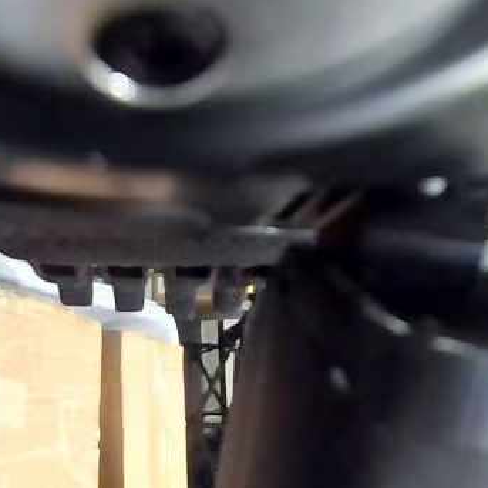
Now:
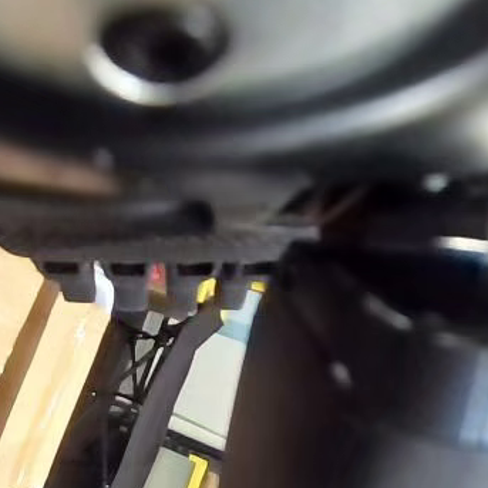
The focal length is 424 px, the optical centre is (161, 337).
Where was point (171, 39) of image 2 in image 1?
on the gripper
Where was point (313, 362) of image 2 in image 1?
on the gripper
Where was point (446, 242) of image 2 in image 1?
moved
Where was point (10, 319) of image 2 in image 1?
[85, 400]
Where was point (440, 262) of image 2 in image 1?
on the gripper
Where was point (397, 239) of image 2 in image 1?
on the gripper
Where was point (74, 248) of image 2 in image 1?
on the gripper
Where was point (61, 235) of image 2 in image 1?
on the gripper
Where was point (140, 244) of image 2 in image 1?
on the gripper
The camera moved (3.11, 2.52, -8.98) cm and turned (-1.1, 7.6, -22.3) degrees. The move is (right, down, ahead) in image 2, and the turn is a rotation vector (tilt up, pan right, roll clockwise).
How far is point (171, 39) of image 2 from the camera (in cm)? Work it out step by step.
Same point in image 1: it moves with the camera, so can't triangulate
Estimated depth ≈ 4.2 cm
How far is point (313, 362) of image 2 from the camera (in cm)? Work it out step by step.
Same point in image 1: it moves with the camera, so can't triangulate
Estimated depth ≈ 4.9 cm
